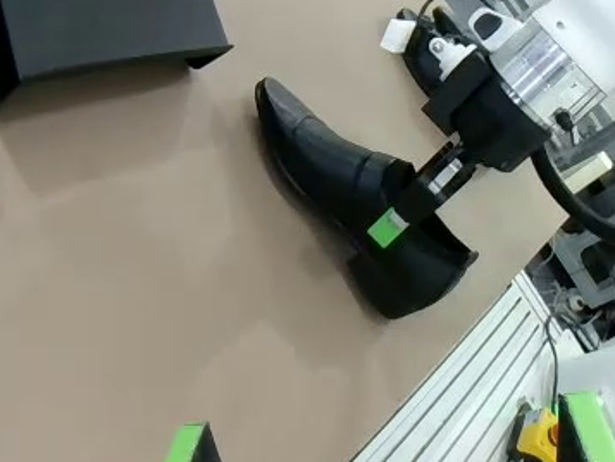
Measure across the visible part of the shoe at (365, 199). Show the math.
Real span ≈ 25.8 cm
Edges: (283, 86), (437, 298)
Span in pixels = √((437 - 283)² + (298 - 86)²) = 262 px
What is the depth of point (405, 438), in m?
0.75
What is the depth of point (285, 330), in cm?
52.8
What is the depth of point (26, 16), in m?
0.38
